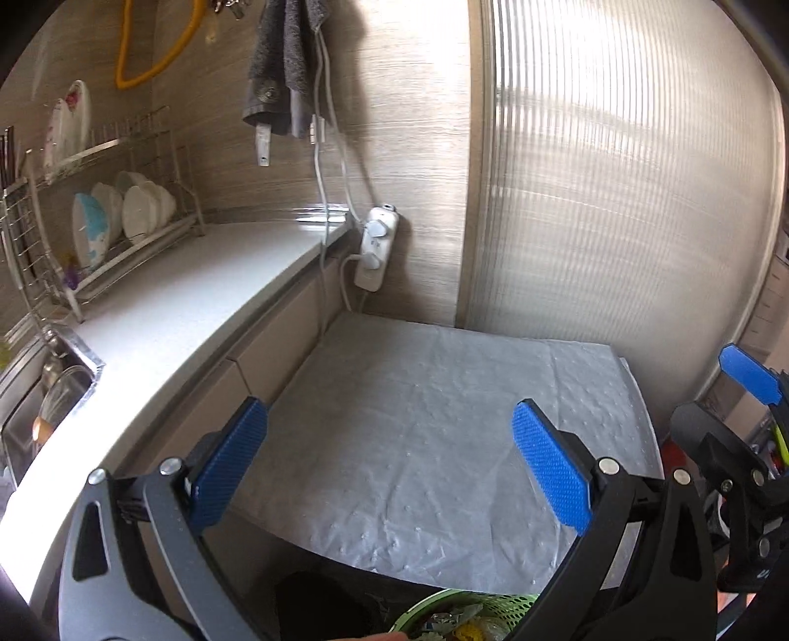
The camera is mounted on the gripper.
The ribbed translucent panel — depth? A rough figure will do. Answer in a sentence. The depth at the ribbed translucent panel is 37 cm.
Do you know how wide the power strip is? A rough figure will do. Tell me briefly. Width-wise, the power strip comes in at 6 cm.
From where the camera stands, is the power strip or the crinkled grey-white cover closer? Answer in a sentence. Comparing the power strip with the crinkled grey-white cover, the nearer to the camera is the crinkled grey-white cover.
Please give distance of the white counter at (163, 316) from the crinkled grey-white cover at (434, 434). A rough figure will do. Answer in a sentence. As the crow flies, the white counter to the crinkled grey-white cover is 36 cm.
